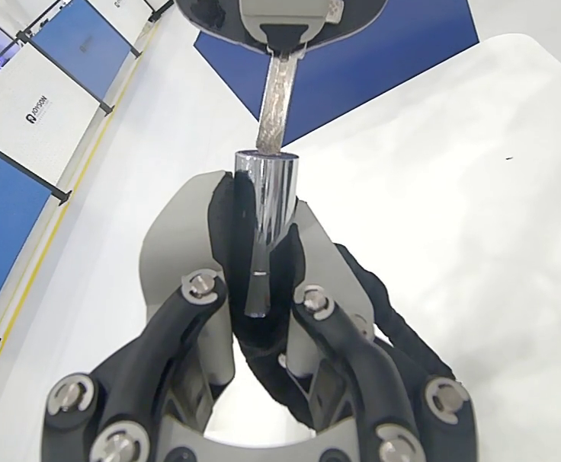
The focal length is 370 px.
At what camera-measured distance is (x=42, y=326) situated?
2.23 meters

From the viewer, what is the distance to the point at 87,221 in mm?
2723

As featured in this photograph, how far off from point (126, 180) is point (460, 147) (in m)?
2.66

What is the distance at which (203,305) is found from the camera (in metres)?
0.08

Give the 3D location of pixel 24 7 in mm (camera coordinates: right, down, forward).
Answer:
(-3589, -3121, 4589)

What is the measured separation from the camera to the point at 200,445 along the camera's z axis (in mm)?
63

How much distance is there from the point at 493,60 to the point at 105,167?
128.77 inches

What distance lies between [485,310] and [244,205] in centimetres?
31.9

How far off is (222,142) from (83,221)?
4.726 ft

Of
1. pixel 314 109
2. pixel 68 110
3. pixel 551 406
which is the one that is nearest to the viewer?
pixel 551 406

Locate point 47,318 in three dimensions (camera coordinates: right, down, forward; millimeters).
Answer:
(-1479, 560, 2242)

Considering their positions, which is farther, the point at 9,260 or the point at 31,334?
the point at 9,260

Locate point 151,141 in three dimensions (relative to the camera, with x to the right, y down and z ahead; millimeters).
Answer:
(-1027, -707, 2814)

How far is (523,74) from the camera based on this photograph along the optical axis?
1.495ft

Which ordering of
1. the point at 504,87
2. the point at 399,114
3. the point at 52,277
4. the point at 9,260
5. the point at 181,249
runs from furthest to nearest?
the point at 9,260 > the point at 52,277 > the point at 399,114 > the point at 504,87 > the point at 181,249

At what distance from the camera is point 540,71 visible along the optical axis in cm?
44.4

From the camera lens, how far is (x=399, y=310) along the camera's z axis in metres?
0.39

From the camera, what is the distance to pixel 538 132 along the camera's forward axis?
0.41 m

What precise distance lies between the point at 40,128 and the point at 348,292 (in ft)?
13.58

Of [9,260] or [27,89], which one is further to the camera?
[27,89]

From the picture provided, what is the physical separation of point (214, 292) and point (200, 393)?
0.02m

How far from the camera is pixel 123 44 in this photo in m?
4.71

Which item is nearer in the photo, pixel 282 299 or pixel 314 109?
pixel 282 299
